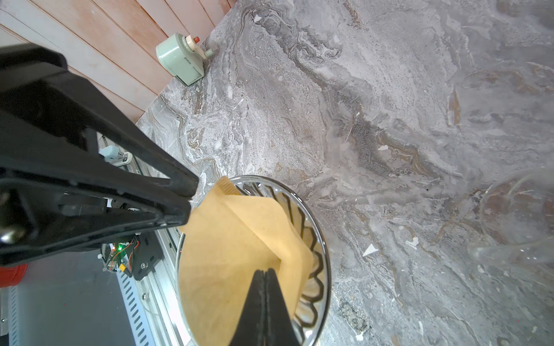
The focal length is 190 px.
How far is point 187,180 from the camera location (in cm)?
11.7

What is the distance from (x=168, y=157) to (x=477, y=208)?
0.32 metres

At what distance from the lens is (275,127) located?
0.35 metres

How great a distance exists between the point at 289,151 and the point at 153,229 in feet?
0.82

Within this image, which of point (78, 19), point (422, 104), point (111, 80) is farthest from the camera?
point (111, 80)

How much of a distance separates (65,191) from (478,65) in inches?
16.72

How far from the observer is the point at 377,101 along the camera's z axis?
0.29 m

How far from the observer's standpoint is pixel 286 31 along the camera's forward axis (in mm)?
398

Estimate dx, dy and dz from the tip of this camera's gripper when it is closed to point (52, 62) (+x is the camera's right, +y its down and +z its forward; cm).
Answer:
(-11.4, -10.6, 1.1)

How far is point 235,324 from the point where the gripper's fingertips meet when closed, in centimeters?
5.6

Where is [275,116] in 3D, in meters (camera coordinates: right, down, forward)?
(0.021, -0.091, 0.355)

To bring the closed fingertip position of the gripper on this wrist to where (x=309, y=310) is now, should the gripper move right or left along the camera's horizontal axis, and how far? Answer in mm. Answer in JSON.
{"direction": "right", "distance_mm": 28}

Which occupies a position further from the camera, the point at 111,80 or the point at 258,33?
the point at 111,80

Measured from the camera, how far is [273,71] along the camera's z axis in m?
0.38

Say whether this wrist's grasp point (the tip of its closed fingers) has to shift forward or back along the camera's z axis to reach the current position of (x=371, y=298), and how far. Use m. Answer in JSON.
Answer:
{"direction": "forward", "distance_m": 0.140}

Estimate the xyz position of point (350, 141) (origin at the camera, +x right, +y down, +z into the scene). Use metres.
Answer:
(0.130, -0.040, 0.292)

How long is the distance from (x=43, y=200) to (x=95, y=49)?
0.53 meters

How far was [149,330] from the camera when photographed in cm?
33.6

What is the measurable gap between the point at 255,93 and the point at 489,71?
33.9 centimetres

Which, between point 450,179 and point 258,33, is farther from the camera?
point 258,33

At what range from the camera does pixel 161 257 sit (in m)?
0.36

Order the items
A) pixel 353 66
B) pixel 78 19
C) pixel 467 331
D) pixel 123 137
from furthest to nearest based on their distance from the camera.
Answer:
pixel 78 19
pixel 353 66
pixel 467 331
pixel 123 137

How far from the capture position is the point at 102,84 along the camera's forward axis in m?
0.49

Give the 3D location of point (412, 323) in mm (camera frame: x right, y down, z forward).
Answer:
(166, 160, 215)

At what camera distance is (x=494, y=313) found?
195mm

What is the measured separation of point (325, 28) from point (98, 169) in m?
0.42

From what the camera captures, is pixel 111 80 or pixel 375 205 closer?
pixel 375 205
